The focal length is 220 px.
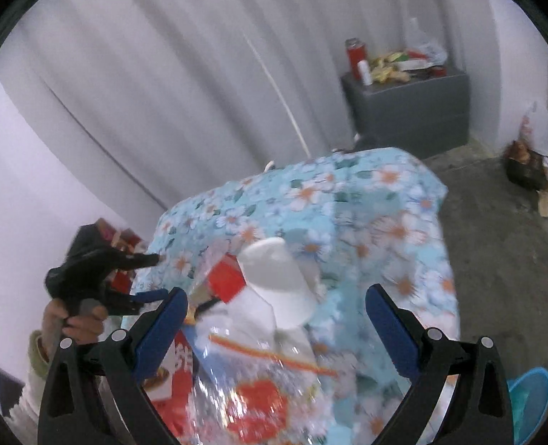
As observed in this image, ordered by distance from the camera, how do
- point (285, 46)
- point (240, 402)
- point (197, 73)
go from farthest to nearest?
point (197, 73)
point (285, 46)
point (240, 402)

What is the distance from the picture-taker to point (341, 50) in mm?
706

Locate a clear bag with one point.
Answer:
(256,396)

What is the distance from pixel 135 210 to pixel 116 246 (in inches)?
10.56

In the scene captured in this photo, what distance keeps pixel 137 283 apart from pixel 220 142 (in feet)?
2.898

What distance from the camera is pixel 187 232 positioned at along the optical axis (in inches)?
17.86

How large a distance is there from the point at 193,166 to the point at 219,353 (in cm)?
121.1

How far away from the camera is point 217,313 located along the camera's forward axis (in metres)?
0.222

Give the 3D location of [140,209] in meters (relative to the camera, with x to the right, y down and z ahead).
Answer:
(-0.853, -0.087, 1.226)

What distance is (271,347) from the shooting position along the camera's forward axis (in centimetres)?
18.8

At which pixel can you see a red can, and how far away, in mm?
(355, 58), 656 mm

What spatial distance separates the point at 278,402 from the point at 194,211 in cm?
43.1

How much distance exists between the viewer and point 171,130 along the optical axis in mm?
1022

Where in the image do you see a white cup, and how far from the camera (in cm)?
(277, 278), 20.7 cm

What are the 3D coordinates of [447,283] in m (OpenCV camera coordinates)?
(0.202, 0.070, 0.190)

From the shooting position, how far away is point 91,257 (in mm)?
189

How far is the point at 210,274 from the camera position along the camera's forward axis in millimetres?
261

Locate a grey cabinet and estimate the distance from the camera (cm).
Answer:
(413, 106), 64.4 cm

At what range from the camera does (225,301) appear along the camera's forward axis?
0.232 meters

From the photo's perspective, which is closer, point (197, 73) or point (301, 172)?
point (301, 172)

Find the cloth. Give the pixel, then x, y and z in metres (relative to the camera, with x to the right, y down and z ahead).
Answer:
[349, 221], at (0.103, -0.002, 0.291)

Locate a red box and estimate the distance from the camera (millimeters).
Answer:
(225,283), 244 millimeters
